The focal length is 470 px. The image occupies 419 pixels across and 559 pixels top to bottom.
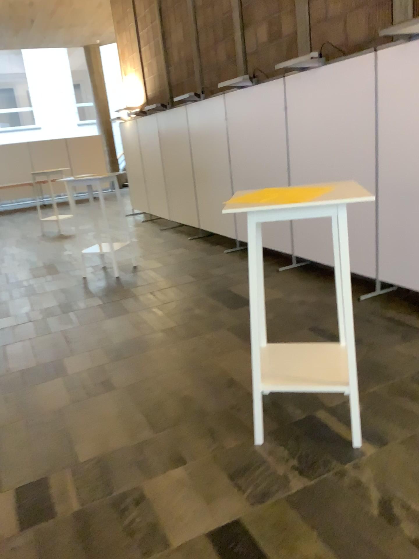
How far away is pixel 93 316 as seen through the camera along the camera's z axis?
4.29 m

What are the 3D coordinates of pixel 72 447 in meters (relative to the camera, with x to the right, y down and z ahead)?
(-0.72, 0.88, 2.43)

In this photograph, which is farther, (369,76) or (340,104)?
(340,104)

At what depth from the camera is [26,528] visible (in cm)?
195

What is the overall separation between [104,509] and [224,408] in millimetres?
867

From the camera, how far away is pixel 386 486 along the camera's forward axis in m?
1.94

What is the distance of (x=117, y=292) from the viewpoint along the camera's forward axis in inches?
192

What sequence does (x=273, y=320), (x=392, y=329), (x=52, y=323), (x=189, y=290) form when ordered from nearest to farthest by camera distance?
(x=392, y=329) → (x=273, y=320) → (x=52, y=323) → (x=189, y=290)

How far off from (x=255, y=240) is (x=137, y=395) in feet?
4.00

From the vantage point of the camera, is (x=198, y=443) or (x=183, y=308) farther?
(x=183, y=308)

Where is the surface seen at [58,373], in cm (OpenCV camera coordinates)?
(-106, 67, 326)

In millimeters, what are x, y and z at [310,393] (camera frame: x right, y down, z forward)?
(549, 635, 2574)

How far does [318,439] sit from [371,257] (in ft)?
7.27

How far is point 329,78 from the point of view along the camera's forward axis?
3979mm

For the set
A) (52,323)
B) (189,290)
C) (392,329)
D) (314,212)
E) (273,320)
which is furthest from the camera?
(189,290)

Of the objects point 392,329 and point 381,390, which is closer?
point 381,390

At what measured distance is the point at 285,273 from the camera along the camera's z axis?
16.2 feet

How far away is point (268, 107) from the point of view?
16.0 feet

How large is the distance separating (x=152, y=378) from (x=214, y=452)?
0.90 m

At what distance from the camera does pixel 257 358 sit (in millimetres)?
2234

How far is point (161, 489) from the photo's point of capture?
81.5 inches

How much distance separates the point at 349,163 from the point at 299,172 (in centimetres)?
72

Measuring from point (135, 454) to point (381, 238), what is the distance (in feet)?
8.77
